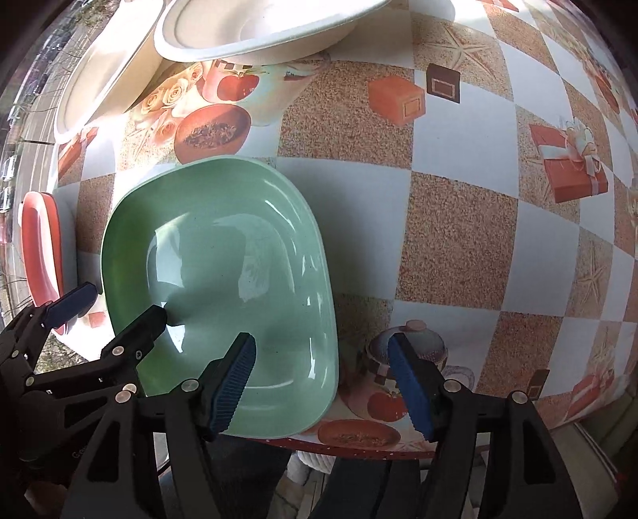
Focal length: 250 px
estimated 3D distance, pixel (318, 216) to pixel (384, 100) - 6 cm.
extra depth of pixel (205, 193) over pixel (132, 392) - 4 cm.
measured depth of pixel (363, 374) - 12 cm.
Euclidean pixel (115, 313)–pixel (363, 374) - 15 cm.
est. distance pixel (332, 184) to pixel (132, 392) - 12 cm.
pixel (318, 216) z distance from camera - 11 cm.
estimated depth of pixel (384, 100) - 9 cm.
